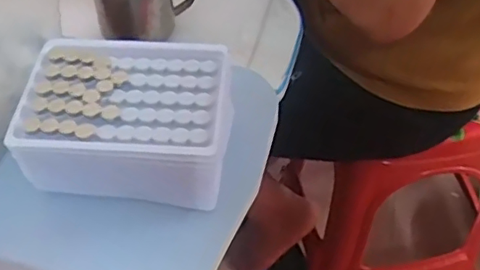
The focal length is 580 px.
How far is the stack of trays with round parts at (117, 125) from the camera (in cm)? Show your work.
Edges: (9, 125), (232, 124)
Real span ≈ 15.5 cm
Span in pixels = √((232 − 9)² + (125 − 124)²) = 223 px
Depth = focal length × real span ÷ span in pixels = 580 × 15.5 ÷ 223 = 40.3 cm
